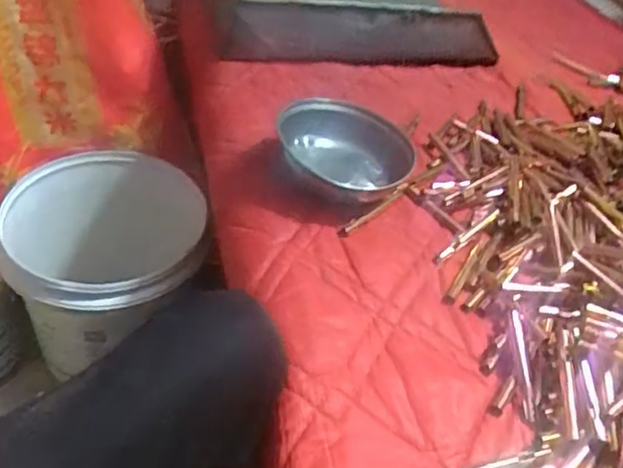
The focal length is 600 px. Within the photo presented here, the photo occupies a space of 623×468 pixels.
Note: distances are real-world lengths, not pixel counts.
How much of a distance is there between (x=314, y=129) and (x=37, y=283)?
0.376 metres

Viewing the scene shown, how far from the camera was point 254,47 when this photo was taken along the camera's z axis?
2.600 ft

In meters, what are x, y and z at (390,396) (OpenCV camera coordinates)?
(0.058, 0.120, 0.444)

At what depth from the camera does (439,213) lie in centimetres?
60.3

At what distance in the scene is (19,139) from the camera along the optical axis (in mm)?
843

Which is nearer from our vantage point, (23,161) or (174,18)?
(23,161)

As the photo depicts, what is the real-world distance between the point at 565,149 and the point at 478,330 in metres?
0.317

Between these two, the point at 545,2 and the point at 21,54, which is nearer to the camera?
the point at 21,54

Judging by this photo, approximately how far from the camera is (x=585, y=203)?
619 millimetres

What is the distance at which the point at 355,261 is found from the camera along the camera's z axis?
0.546m

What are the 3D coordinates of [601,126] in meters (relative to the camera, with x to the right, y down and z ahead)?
(0.371, -0.137, 0.769)

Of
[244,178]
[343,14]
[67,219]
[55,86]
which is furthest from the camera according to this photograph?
[67,219]

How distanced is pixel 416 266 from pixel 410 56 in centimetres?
34.5

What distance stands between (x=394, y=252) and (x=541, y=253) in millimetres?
141

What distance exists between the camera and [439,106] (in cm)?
74.8

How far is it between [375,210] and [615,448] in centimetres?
28.4

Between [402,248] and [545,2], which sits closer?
[402,248]

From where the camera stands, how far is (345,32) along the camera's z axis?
74.3 centimetres

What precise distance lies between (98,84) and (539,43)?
0.709 meters

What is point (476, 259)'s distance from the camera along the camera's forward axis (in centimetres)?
56.6

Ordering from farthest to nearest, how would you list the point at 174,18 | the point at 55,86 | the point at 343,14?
the point at 174,18, the point at 55,86, the point at 343,14

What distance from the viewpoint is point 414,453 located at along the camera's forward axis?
1.377 feet

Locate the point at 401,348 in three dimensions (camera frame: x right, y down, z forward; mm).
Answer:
(73, 93, 487)
